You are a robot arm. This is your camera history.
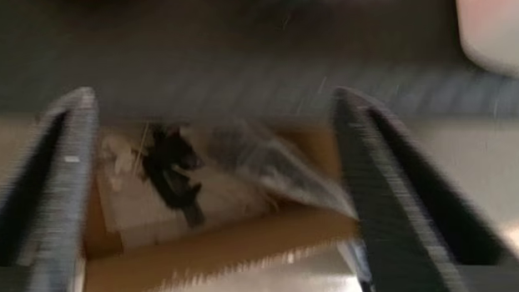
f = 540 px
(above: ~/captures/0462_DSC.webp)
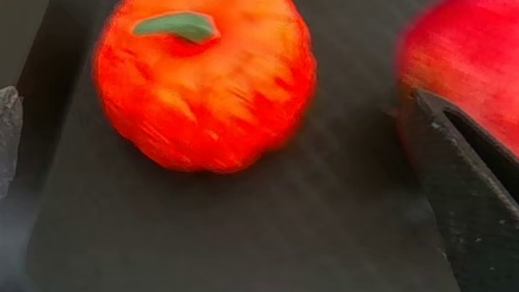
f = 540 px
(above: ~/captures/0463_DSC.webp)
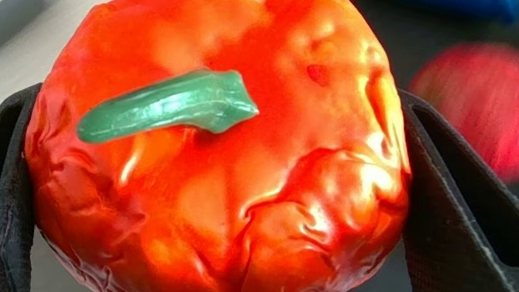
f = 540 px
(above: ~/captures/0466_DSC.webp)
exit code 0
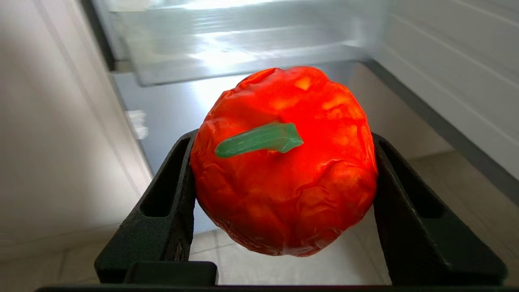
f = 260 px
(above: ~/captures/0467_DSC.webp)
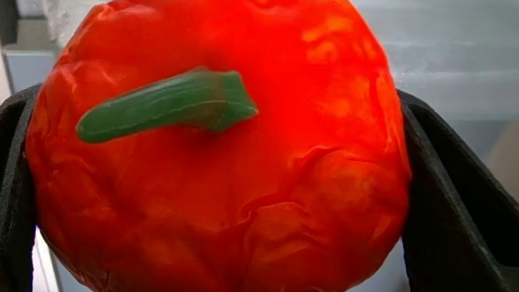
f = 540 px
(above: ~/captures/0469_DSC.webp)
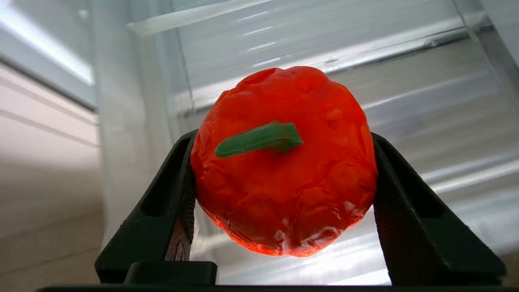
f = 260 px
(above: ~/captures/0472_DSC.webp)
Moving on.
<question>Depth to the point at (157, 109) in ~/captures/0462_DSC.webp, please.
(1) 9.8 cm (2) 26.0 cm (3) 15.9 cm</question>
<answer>2</answer>
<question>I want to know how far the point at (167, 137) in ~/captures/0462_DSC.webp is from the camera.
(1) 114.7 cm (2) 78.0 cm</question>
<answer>1</answer>
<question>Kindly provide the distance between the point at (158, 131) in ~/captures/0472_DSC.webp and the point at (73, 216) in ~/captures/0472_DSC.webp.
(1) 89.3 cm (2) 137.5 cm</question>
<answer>1</answer>
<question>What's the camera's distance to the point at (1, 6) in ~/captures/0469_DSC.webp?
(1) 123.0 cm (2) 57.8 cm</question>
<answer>2</answer>
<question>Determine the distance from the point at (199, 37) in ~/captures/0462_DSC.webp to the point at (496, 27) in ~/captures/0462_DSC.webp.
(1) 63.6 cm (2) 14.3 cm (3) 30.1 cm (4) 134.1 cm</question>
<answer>2</answer>
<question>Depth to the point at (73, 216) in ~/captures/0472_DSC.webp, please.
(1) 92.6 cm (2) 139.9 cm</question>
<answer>1</answer>
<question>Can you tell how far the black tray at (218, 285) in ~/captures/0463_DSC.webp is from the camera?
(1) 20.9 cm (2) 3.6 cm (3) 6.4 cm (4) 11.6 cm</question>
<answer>1</answer>
